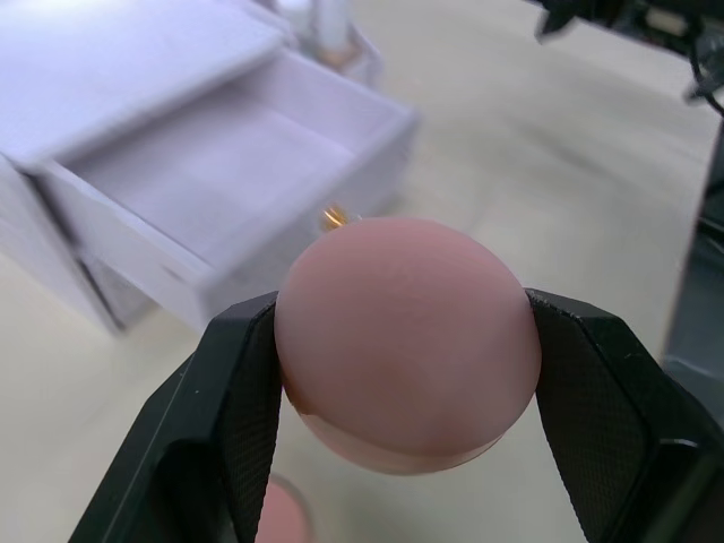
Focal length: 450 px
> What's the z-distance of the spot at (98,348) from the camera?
24.3 centimetres from the camera.
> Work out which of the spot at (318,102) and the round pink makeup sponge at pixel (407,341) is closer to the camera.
That would be the round pink makeup sponge at pixel (407,341).
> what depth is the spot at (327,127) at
Roughly 25.8 centimetres from the viewpoint.
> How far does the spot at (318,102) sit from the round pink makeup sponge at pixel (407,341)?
My estimate is 20.2 centimetres.
